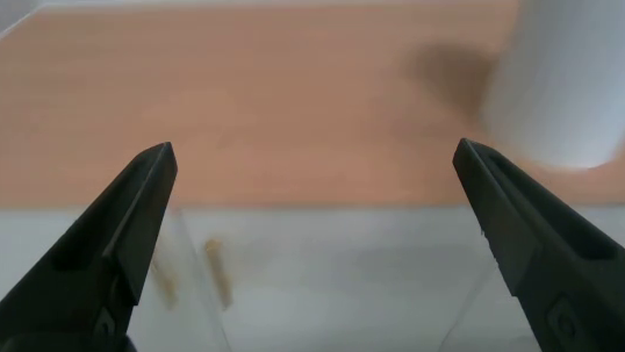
I'd like to know which is nearer the camera: the point at (232, 133) or the point at (392, 52).
=> the point at (232, 133)
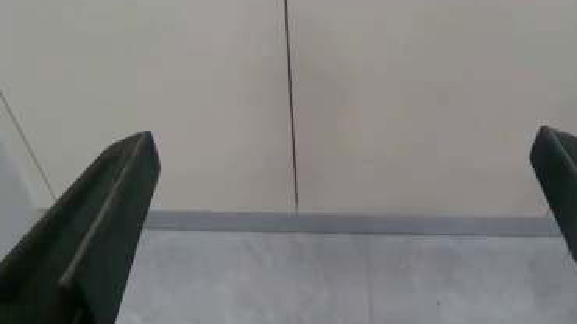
I'd like to know which is nearer the camera: the point at (348, 254) or the point at (317, 16).
=> the point at (317, 16)
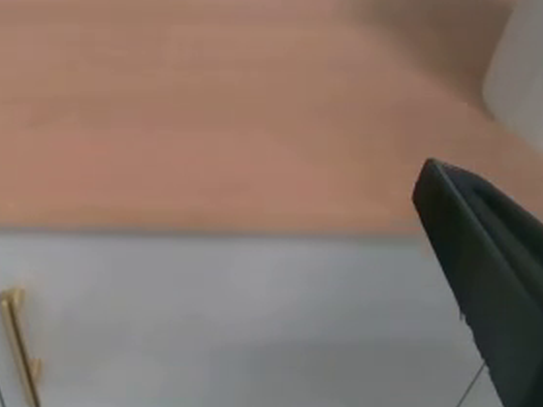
I'd like to know which is nearer the camera: the point at (437, 109) or the point at (386, 10).
=> the point at (437, 109)
